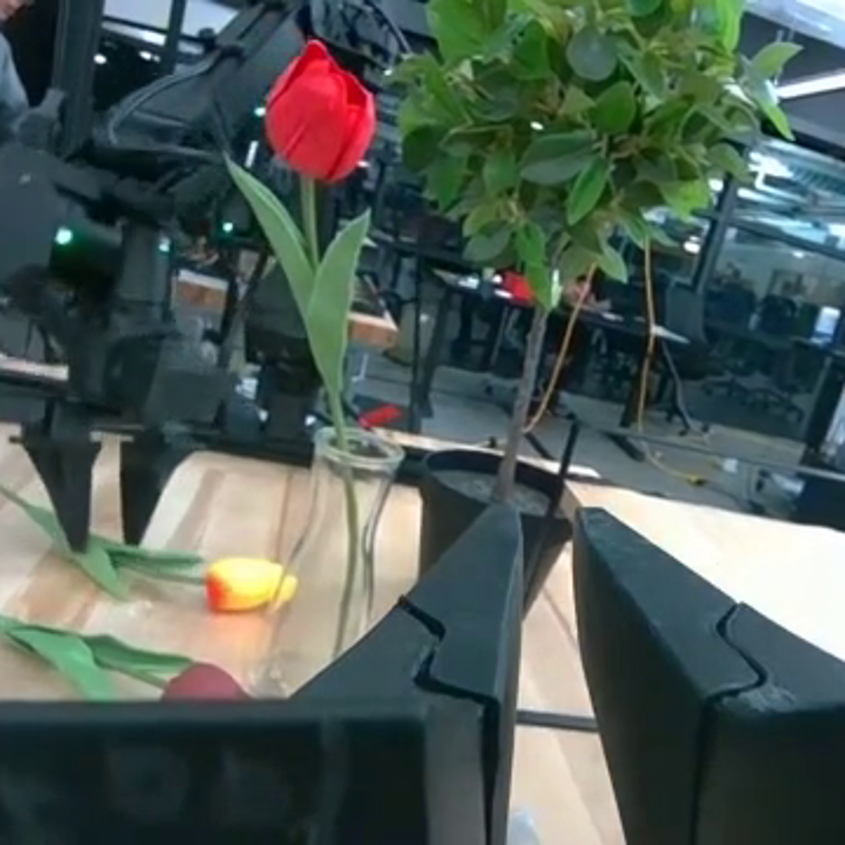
What's the approach-axis offset to the red tulip located at (320, 111) from the fingertips in mm? A rough figure will do. Format: JSON
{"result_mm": 208}
Looking at the image, is the red tulip located at (320, 111) situated on the gripper's left or right? Format: JSON
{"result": "left"}
The red tulip located at (320, 111): how far above or below the gripper axis, as the wrist camera sees it in mm? A rough figure will do. Format: JSON Count down as positive.
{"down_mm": -62}
